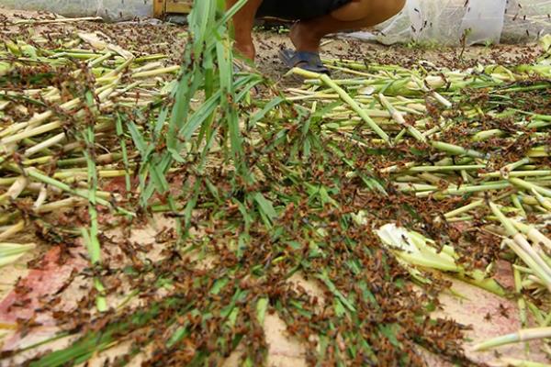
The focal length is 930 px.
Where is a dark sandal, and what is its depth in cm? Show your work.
Location: (303, 61)
Endpoints: (279, 53), (328, 69)
Size in pixels = sqrt((328 - 279)**2 + (69 - 53)**2) = 52 px
Physical size ~ 14.0 cm
Depth = focal length * physical size / size in pixels = 930 * 14.0 / 52 = 250.4 cm
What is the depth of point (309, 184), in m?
1.721
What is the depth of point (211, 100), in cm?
166.4
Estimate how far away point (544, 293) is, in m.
1.593
